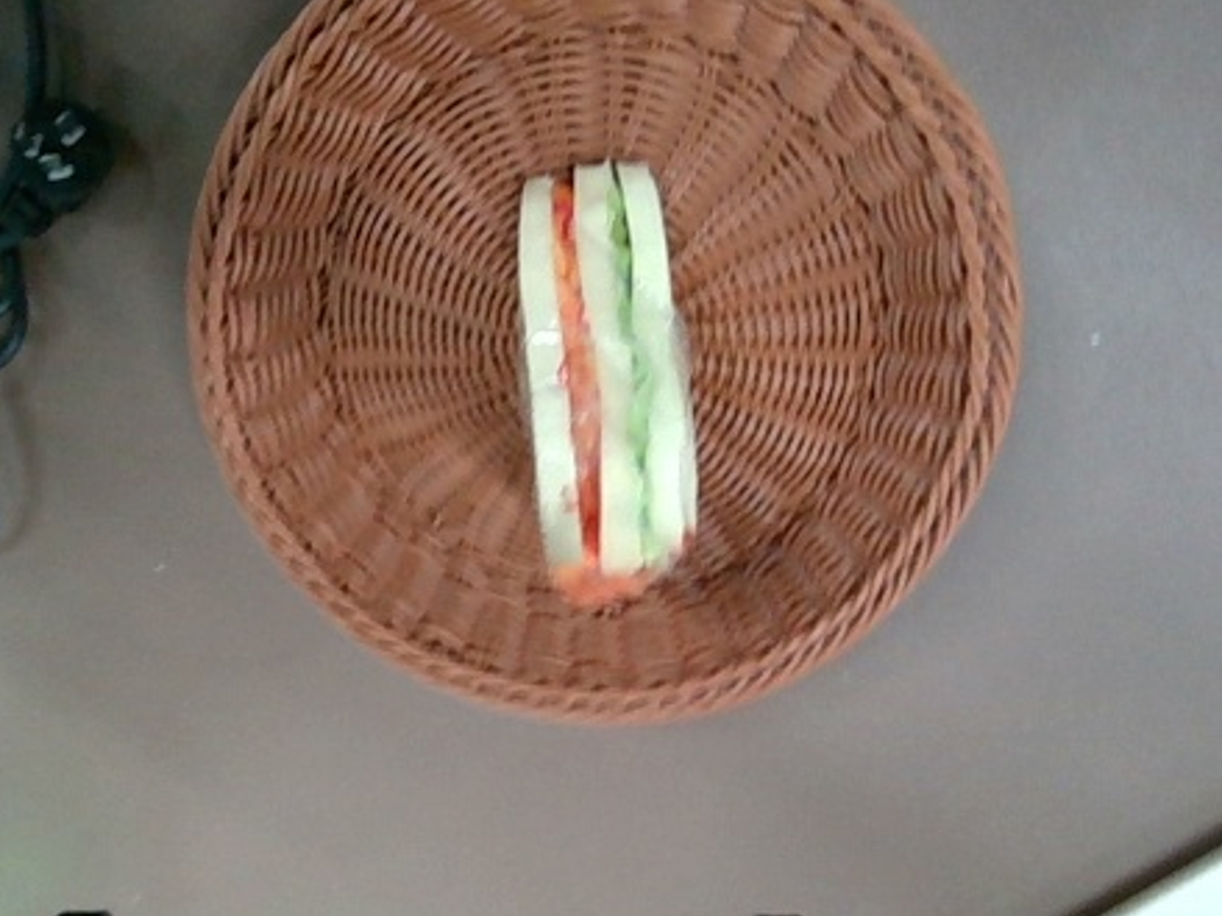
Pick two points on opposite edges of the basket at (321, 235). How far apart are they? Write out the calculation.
Physical size ≈ 28.8 cm
Edge pixels: (190, 310), (1020, 310)
Size in pixels = 1020 - 190 = 830 px
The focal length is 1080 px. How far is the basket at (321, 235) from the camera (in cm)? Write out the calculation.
Depth = focal length * physical size / size in pixels = 1080 * 28.8 / 830 = 37.5 cm
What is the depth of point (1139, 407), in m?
0.411
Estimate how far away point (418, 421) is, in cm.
44.2
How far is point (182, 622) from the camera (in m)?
0.520
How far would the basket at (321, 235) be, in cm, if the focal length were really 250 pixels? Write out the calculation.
Depth = focal length * physical size / size in pixels = 250 * 28.8 / 830 = 8.7 cm
